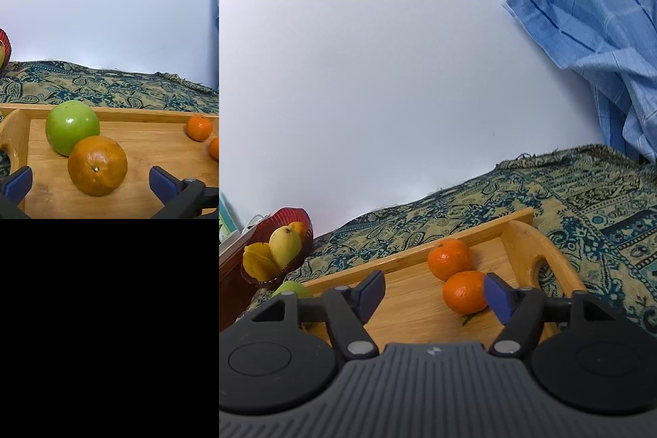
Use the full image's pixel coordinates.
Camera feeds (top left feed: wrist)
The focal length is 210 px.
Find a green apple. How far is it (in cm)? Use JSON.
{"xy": [72, 126], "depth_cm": 20.4}
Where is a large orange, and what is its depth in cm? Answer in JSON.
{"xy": [97, 165], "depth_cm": 16.8}
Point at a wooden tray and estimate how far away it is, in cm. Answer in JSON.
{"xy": [149, 112], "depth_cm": 30.9}
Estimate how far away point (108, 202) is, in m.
0.186
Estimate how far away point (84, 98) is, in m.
0.366
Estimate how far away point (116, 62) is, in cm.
65.0
